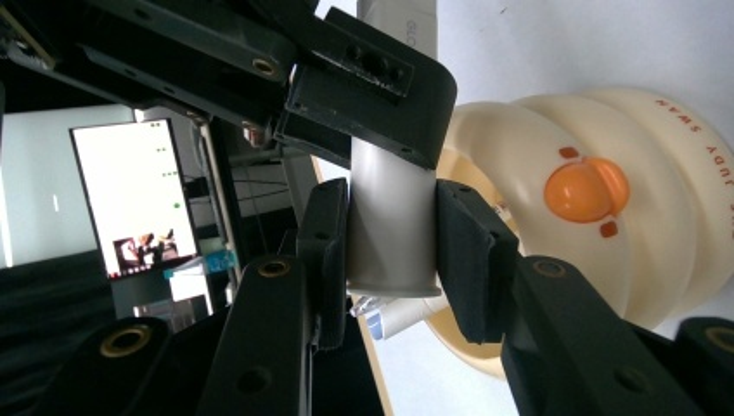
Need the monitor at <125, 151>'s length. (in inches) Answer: About 21.2 inches.
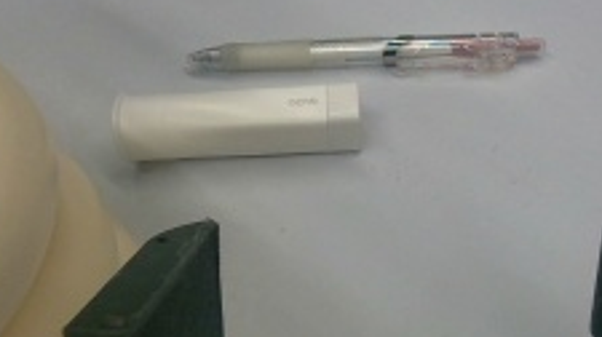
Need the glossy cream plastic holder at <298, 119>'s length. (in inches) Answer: About 3.4 inches.
